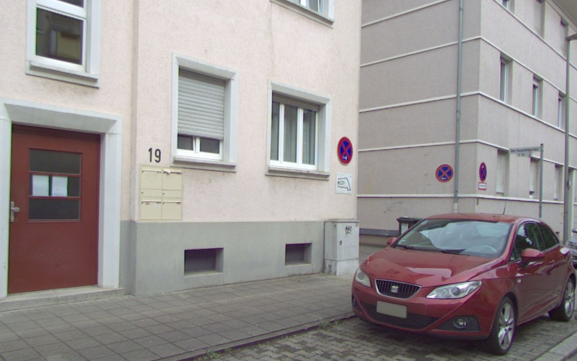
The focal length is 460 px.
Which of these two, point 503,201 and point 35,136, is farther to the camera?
point 503,201

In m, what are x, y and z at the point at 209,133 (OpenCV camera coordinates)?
(-1.34, -0.77, 7.79)

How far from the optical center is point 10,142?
18.0 ft

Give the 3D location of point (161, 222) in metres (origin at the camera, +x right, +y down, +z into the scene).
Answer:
(-1.89, 0.60, 6.73)

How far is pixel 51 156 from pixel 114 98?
1.94 m

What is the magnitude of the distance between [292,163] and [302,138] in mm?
576

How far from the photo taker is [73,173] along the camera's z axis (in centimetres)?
610

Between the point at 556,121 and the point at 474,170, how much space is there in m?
8.12

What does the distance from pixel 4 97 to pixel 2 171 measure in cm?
87

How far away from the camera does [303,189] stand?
930 cm

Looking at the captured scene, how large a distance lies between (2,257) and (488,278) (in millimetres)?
5478

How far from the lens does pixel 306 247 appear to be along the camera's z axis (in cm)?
952

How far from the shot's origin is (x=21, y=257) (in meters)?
5.51

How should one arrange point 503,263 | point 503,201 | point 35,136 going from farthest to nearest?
point 503,201, point 35,136, point 503,263

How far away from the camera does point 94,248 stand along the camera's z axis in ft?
20.6

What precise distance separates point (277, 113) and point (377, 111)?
8648mm

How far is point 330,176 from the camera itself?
10.0 m

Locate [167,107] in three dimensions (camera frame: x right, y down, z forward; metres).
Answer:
(-1.85, -1.08, 6.94)

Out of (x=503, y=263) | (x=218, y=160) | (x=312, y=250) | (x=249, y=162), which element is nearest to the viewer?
(x=503, y=263)

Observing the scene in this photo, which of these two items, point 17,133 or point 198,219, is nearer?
point 17,133

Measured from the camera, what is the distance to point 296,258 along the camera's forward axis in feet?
30.7

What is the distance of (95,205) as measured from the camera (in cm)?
631

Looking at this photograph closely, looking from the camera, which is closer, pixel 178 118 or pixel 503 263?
pixel 503 263
